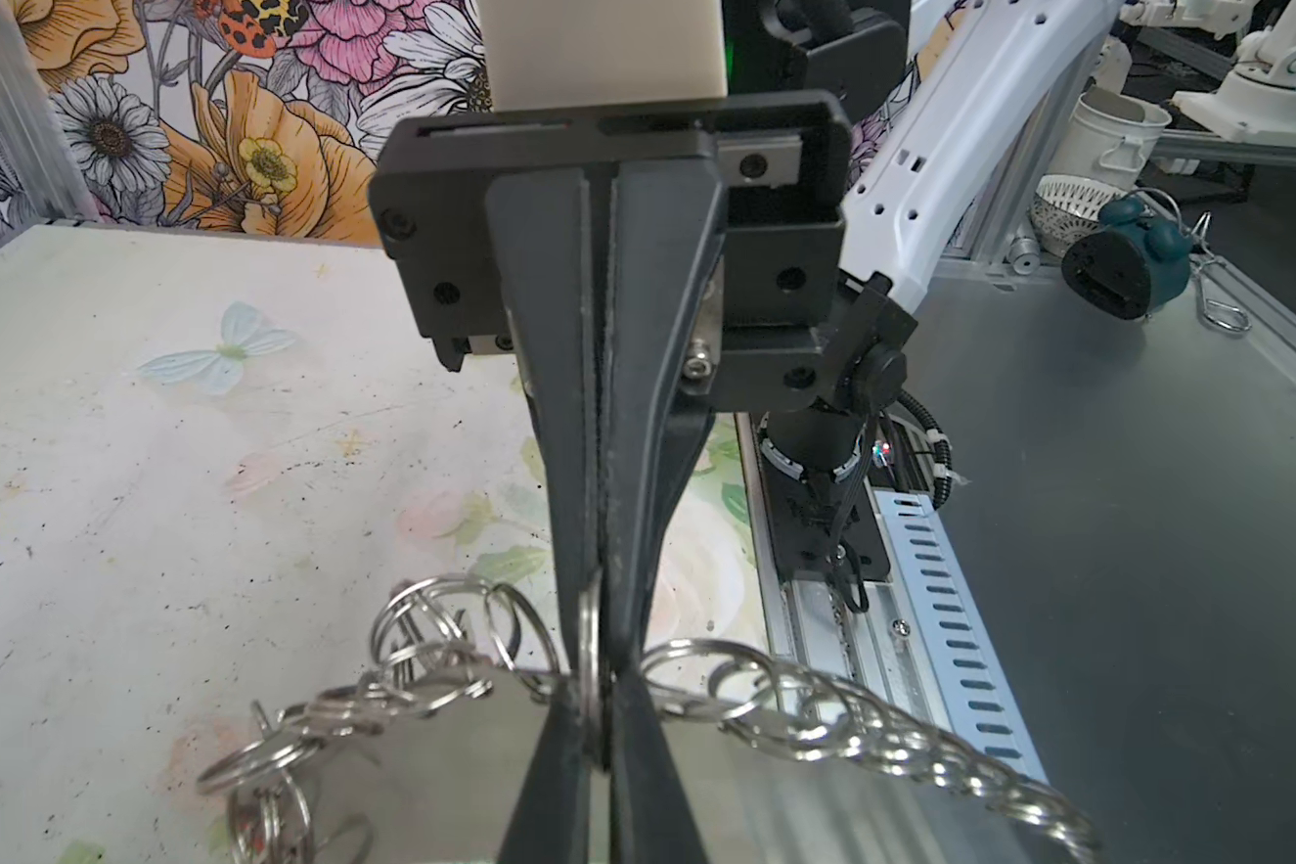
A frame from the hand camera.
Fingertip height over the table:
25.8 cm
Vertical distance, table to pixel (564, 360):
28.9 cm
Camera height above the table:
35.6 cm
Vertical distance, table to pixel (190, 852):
0.0 cm
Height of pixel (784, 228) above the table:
28.6 cm
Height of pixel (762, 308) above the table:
26.7 cm
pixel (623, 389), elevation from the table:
28.7 cm
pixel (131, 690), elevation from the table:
0.0 cm
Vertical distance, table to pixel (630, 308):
29.3 cm
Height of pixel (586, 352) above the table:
28.9 cm
